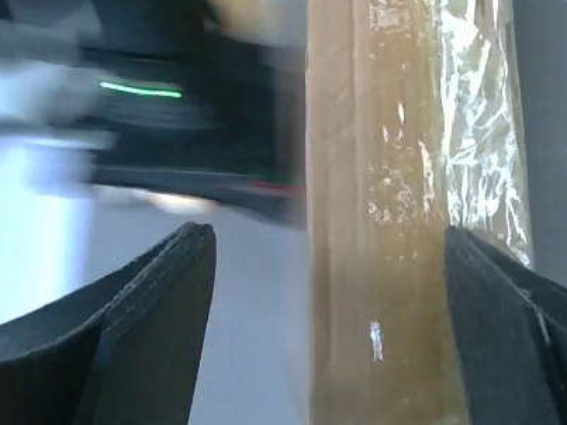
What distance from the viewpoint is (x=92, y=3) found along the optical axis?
0.17m

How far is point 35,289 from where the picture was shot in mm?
654

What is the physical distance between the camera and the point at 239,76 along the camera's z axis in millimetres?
224

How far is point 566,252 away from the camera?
259 millimetres

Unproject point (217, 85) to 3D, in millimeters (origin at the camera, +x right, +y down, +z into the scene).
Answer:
(-25, -50, 216)

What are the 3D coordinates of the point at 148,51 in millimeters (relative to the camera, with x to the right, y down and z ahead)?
(-47, -56, 194)

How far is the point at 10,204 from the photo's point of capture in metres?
0.62

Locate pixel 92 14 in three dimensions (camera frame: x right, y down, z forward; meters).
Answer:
(-0.061, -0.063, 0.178)

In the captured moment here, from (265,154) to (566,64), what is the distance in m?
0.16

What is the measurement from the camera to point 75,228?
0.66 metres

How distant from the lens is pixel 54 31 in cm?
18.0

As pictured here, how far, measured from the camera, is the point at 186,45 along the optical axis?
19.5cm

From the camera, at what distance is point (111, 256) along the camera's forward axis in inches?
23.31
